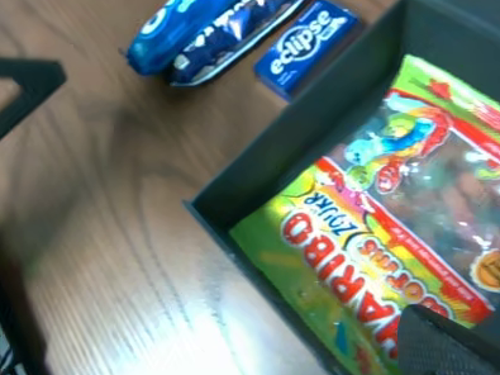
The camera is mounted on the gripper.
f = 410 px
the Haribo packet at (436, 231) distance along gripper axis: 13.9 centimeters
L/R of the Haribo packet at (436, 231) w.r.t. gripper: Right
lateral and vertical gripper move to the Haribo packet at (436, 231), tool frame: Right by 14.4 centimeters, down by 5.2 centimeters
